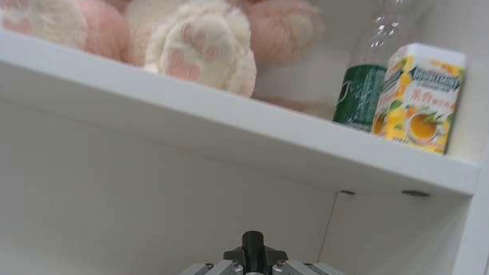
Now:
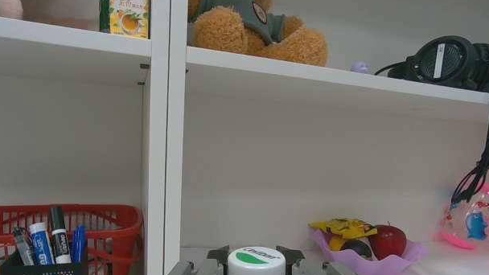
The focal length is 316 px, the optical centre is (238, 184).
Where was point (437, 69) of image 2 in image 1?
out of view
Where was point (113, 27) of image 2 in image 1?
[393, 131]
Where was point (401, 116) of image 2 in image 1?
out of view
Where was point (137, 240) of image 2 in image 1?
out of view
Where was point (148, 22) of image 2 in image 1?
[449, 129]
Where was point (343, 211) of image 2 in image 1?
out of view
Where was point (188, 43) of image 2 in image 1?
out of view
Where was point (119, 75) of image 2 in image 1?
[335, 183]
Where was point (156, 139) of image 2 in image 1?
out of view
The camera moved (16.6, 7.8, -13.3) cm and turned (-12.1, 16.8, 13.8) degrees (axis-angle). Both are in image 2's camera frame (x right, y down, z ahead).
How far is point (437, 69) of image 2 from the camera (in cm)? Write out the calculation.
Match in image 1: out of view, so can't triangulate
Estimated depth ≈ 53.8 cm
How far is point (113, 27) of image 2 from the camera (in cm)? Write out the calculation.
Match in image 1: (393, 131)
Lens distortion: small
Corrected for the turn = (393, 131) rotated by (12.1, -16.8, -13.8) degrees = (273, 42)
Shift in x = 273 - 113 = 160 px
Pixels from centre = 273 - 238 = 35 px
Depth = (focal length · move right - pixels from centre · move ahead) / shift = (316 · 16.6 - 35 · (-13.3)) / 160 = (5245.6 - (-465.5)) / 160 = 5711.1 / 160 = 35.7 cm
